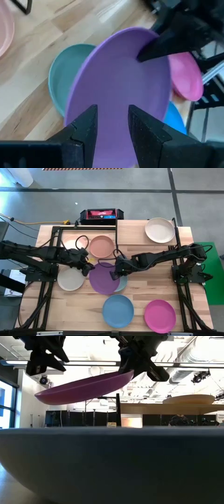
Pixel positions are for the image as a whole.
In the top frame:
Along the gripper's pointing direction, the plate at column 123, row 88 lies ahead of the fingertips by 10.4 cm.
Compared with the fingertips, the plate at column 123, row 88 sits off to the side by 2.2 cm right.
